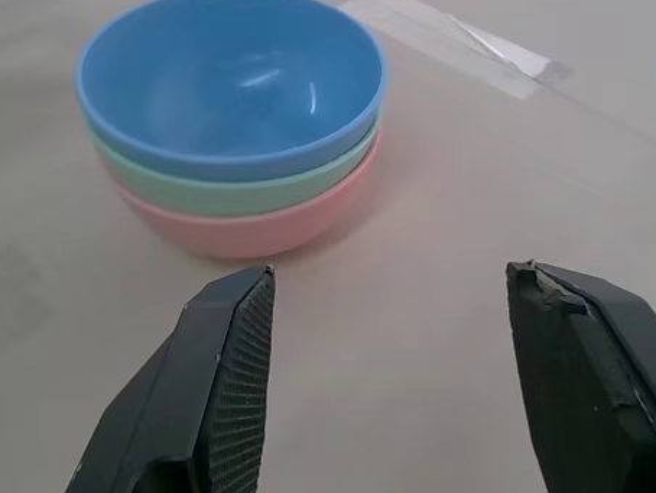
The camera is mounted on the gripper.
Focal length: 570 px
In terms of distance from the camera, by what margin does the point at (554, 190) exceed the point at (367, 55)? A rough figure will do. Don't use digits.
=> five centimetres
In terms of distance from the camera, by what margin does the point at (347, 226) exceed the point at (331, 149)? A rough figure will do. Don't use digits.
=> eight centimetres
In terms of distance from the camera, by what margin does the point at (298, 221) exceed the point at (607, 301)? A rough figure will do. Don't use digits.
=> sixteen centimetres
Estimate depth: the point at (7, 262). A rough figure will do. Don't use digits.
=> twenty-eight centimetres
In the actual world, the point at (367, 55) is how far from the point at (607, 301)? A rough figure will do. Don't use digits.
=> twenty-one centimetres
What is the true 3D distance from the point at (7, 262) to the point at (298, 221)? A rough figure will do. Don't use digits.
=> fifteen centimetres
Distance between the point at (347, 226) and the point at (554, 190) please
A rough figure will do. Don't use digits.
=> twelve centimetres
